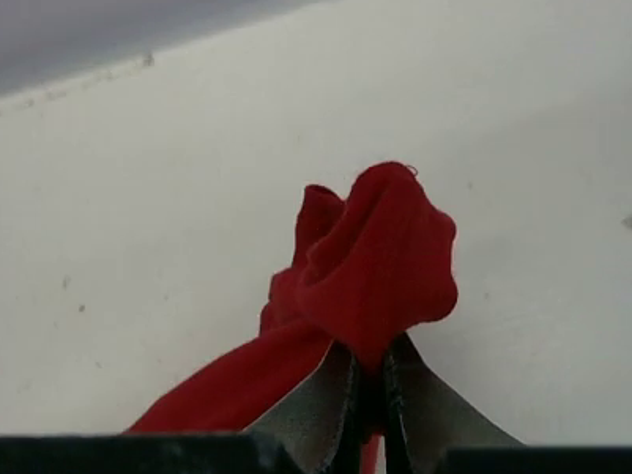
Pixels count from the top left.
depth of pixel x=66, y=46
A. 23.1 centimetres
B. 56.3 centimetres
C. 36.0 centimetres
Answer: B. 56.3 centimetres
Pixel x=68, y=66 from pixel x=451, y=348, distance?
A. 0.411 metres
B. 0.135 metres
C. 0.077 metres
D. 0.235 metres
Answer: A. 0.411 metres
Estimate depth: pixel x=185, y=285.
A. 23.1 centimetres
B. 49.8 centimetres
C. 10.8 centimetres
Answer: B. 49.8 centimetres
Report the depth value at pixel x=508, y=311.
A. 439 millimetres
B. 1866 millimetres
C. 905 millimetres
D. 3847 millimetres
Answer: A. 439 millimetres
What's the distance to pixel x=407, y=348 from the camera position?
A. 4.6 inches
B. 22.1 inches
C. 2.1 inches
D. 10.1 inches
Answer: A. 4.6 inches
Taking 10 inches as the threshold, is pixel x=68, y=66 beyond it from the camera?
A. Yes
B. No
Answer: A. Yes
